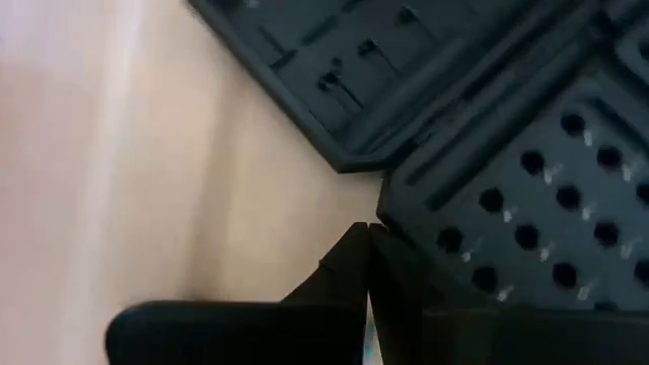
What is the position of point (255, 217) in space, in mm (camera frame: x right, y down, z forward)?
(-26, 12, 120)

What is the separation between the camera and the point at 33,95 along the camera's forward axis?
0.124 m

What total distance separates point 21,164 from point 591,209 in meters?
0.198

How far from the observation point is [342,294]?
6.1 cm

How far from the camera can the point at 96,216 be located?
11.9cm

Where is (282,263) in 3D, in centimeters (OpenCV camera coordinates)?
(-1.6, 2.8, 11.8)

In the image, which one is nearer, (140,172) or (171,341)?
(171,341)

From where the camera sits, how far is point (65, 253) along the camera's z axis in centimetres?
11.7

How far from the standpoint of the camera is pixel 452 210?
10.2cm

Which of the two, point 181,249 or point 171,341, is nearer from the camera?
point 171,341

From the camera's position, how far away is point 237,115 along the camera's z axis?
12.4 cm

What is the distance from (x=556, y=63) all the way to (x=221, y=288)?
0.458 feet

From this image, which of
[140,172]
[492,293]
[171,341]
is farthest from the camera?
[140,172]

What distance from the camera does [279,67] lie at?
4.36 inches

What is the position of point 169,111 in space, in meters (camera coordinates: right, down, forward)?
(-0.060, -0.028, 0.124)

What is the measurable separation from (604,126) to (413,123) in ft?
0.203

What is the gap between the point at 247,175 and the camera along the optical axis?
0.121 m

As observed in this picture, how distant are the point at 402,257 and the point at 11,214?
0.457ft

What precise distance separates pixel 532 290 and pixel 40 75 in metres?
0.190

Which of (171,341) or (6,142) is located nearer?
(171,341)

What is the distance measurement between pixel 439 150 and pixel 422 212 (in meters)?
0.021

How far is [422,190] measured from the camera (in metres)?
0.103

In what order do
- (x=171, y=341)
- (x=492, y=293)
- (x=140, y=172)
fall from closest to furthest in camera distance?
(x=171, y=341)
(x=492, y=293)
(x=140, y=172)
